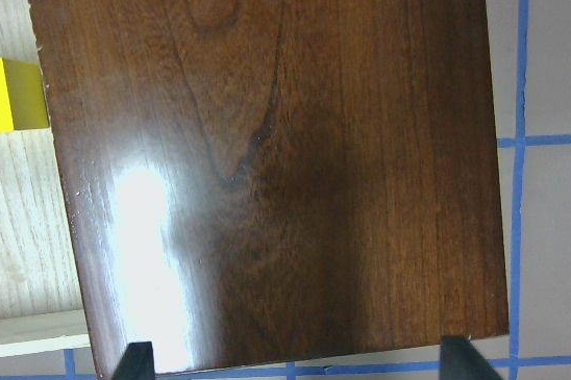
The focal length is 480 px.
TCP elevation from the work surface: 0.34 metres
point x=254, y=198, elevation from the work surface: 0.18 metres
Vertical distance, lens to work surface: 0.50 metres
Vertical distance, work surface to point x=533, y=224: 0.00 metres
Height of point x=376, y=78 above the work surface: 0.18 metres
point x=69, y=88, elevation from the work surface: 0.18 metres
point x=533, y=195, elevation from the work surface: 0.00 metres
